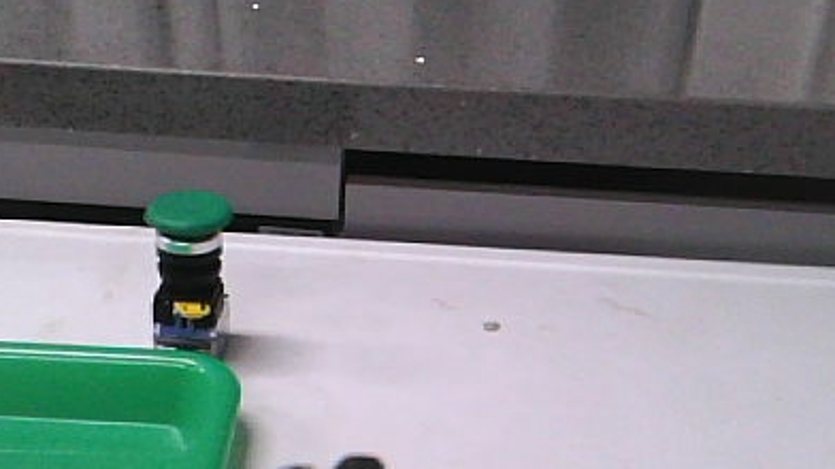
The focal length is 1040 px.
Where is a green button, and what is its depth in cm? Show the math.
Location: (192, 212)
Edges: (145, 215), (233, 215)
Apparent span = 233 - 145 = 88 px
True span ~ 3.8 cm
Depth = focal length * true span / apparent span = 1040 * 3.8 / 88 = 44.9 cm
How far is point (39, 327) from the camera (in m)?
0.519
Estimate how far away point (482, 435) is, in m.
0.449
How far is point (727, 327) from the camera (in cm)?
53.8
